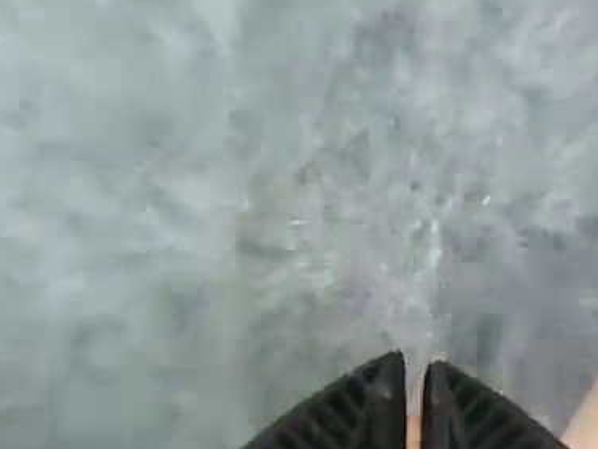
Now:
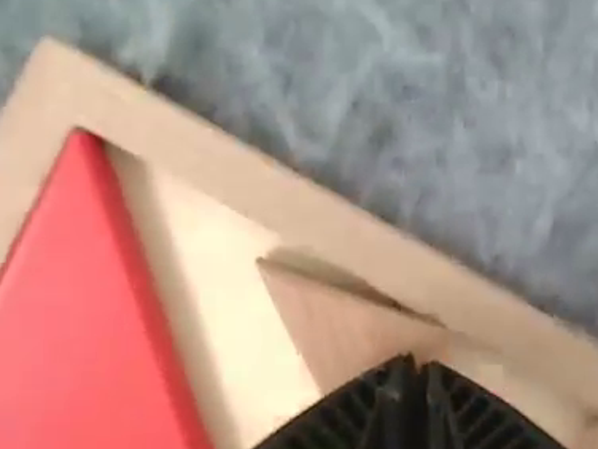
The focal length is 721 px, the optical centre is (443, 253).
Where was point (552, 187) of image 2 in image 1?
out of view
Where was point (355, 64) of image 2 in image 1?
out of view
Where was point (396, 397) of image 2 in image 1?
on the gripper
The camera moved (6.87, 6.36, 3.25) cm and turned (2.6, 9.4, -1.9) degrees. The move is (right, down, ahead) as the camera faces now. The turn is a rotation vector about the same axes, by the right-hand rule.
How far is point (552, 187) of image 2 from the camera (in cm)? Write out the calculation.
Same point in image 1: out of view, so can't triangulate
Depth by eye ≈ 13.1 cm
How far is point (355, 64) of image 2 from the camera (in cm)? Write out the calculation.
Same point in image 1: out of view, so can't triangulate
Depth by eye ≈ 12.3 cm
